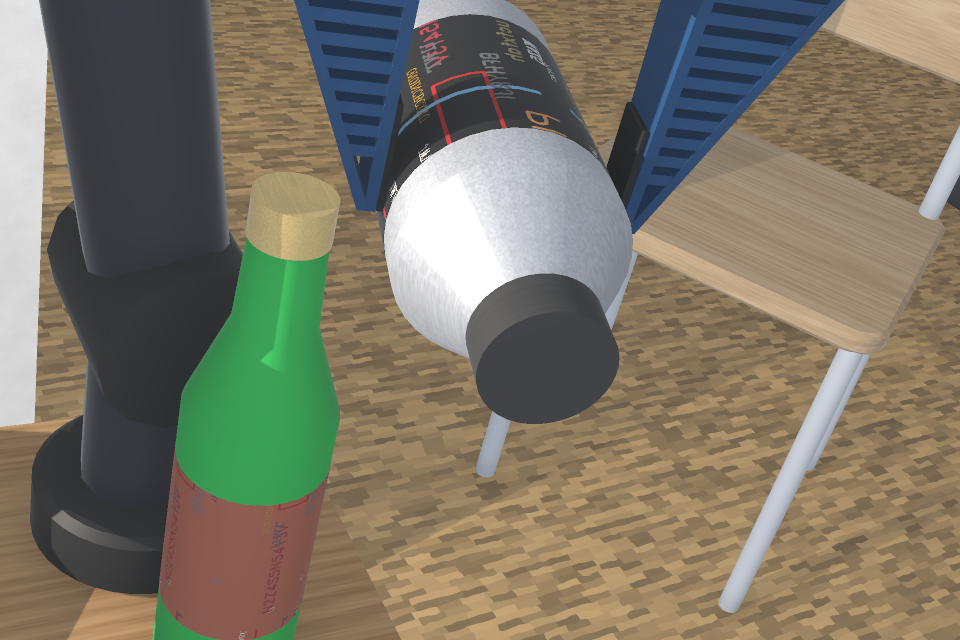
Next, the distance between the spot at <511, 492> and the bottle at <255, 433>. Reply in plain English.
It's about 1326 millimeters.

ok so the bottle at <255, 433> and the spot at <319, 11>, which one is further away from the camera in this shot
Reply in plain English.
The bottle at <255, 433> is deeper.

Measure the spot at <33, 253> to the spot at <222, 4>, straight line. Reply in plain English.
I'd say 2137 millimeters.

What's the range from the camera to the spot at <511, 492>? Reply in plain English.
Its depth is about 1752 millimeters.

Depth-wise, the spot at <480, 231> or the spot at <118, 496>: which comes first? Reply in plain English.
The spot at <480, 231>, it seems.

